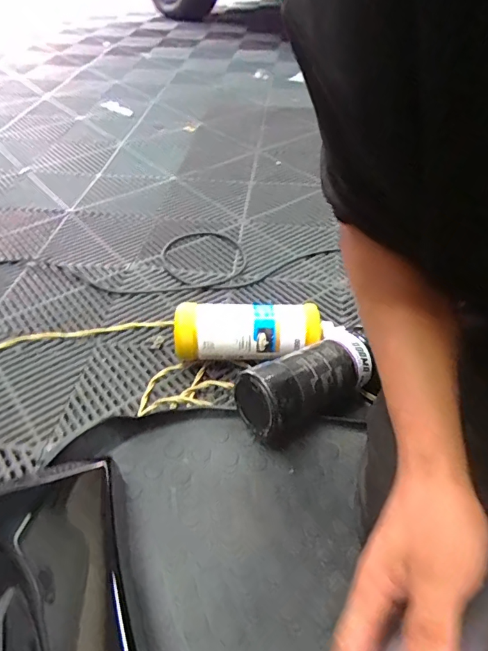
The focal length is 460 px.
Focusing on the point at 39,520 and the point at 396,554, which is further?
the point at 39,520

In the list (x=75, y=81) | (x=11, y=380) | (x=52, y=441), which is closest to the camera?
(x=52, y=441)

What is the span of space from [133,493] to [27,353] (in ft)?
1.031

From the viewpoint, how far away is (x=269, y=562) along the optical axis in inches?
19.14

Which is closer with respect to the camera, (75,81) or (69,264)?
(69,264)

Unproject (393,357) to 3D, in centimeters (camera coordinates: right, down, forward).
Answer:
(10.8, 2.3, 33.2)

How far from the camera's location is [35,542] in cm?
45.5

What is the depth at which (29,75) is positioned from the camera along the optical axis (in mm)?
1819

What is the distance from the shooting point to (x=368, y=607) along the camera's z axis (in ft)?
0.873

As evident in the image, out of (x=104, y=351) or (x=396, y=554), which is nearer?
(x=396, y=554)

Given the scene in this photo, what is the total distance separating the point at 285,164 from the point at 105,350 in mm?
758

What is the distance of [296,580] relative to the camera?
18.68 inches

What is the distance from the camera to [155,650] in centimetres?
42.5

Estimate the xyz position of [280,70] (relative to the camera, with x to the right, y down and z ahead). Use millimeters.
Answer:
(146, -1009, 1821)

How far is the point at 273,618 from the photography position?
452 millimetres

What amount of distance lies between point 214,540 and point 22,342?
44.6 cm

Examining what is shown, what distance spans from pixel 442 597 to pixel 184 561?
1.027 feet

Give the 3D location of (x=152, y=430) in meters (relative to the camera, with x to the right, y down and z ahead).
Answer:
(-0.118, 0.136, 0.595)

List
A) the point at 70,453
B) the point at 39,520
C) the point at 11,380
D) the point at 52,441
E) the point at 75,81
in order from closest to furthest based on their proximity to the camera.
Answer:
the point at 39,520, the point at 70,453, the point at 52,441, the point at 11,380, the point at 75,81

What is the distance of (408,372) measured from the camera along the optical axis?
321mm

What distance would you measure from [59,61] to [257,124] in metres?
1.092

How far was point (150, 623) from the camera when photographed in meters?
0.441

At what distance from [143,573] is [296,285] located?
53.9 centimetres
